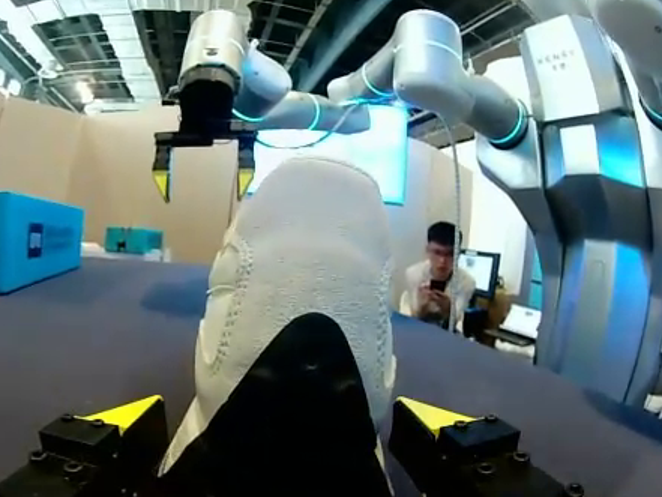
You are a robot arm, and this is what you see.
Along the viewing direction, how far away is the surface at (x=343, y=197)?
I'd estimate 3.6 inches.
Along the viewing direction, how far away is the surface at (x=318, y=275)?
I'd estimate 3.2 inches.
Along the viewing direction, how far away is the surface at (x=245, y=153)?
I'd estimate 14.9 inches.
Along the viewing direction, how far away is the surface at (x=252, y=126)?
I'd estimate 15.1 inches.
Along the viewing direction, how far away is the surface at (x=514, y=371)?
I'd estimate 11.2 inches.
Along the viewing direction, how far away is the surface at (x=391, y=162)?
I'd estimate 75.1 inches.
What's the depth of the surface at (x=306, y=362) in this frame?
I'd say 2.7 inches.
